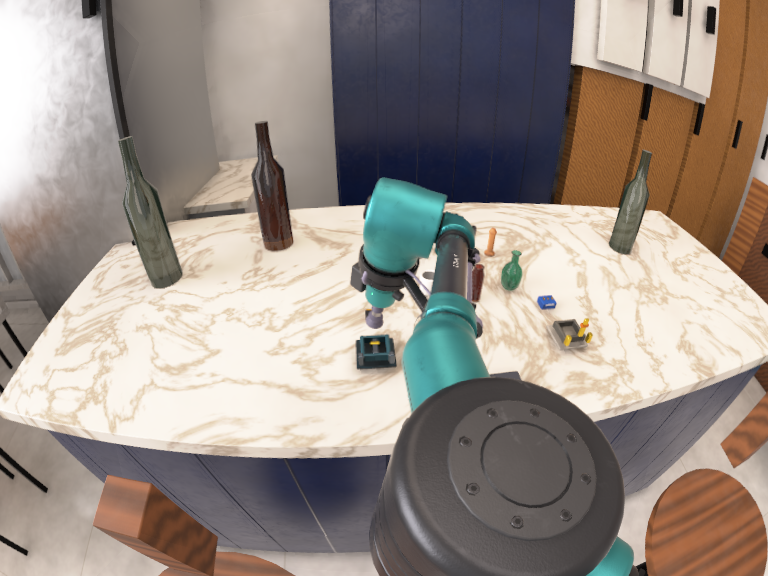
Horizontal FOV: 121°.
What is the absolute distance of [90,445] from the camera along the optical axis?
22.15 inches

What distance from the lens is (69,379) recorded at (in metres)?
0.51

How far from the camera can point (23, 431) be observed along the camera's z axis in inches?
48.26

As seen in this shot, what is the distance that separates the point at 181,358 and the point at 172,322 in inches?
4.69

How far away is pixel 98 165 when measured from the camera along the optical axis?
31.60 inches

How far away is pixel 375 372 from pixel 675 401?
0.72 metres

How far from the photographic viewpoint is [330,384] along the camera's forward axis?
550 mm

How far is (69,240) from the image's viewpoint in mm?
925

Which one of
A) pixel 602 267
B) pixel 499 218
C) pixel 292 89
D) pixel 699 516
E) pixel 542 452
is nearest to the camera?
pixel 542 452

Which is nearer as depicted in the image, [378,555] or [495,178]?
[378,555]

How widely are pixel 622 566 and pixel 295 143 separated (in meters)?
1.94

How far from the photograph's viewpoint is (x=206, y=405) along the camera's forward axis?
505 millimetres

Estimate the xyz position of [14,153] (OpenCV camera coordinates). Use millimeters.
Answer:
(-1246, -454, 700)

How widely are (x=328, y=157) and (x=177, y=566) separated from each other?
5.985 feet

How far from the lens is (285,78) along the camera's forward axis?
5.028 feet

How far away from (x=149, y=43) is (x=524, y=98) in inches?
60.19

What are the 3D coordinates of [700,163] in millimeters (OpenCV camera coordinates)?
(2095, -824, 1649)

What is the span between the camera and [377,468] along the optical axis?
61.4 cm

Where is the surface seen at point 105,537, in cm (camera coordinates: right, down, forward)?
(-116.0, 103.9, 93.1)

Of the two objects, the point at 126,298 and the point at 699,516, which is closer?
the point at 699,516

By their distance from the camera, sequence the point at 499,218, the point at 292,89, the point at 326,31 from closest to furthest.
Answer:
the point at 499,218 → the point at 326,31 → the point at 292,89

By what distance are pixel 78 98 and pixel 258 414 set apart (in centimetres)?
101.7
